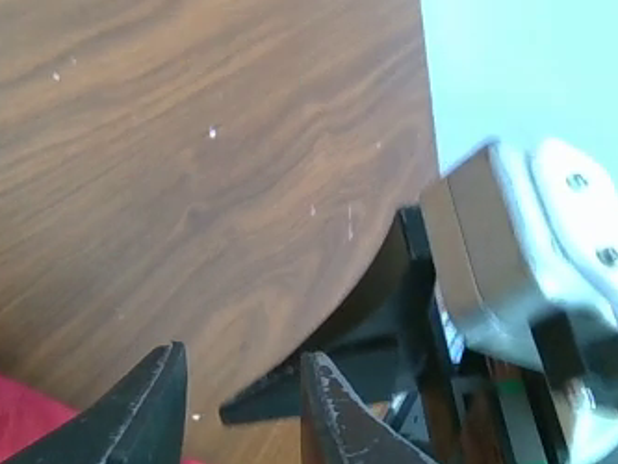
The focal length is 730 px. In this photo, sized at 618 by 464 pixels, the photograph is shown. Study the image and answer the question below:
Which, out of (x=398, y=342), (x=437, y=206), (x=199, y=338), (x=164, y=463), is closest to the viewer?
(x=164, y=463)

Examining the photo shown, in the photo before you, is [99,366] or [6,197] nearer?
[6,197]

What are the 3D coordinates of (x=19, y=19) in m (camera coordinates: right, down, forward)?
(-0.103, -0.075, 0.253)

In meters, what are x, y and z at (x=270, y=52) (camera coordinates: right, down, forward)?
(-0.023, -0.102, 0.414)

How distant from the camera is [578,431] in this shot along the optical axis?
172 millimetres

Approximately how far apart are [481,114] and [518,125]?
38 millimetres

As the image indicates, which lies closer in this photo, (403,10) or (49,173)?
(49,173)

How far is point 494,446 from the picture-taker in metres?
0.193

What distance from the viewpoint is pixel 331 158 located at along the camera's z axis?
19.33 inches

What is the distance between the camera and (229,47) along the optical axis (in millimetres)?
377

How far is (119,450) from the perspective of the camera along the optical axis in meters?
0.090

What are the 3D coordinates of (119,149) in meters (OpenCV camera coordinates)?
(-0.080, -0.035, 0.301)

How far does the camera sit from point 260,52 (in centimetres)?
40.5

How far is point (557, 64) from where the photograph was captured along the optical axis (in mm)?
689

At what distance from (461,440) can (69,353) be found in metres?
0.150

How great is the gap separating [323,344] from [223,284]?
0.131 m

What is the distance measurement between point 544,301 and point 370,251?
41.8 centimetres

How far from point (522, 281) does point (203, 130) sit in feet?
0.789

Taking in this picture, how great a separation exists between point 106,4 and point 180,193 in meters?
0.091

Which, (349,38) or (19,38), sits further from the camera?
(349,38)

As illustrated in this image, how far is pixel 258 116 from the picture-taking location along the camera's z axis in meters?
0.404

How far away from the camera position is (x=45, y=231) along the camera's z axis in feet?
0.869

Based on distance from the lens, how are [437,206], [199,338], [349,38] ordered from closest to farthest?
[437,206] < [199,338] < [349,38]
